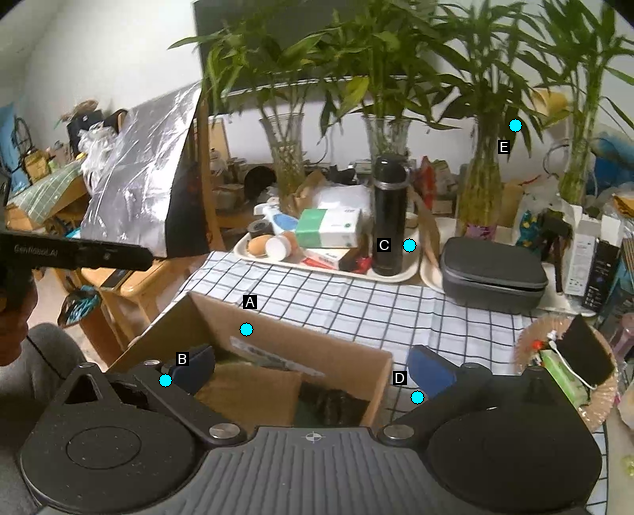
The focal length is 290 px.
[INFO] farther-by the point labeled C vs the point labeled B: 59.0 cm
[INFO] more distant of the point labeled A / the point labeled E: The point labeled E
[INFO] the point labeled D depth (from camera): 37.7 cm
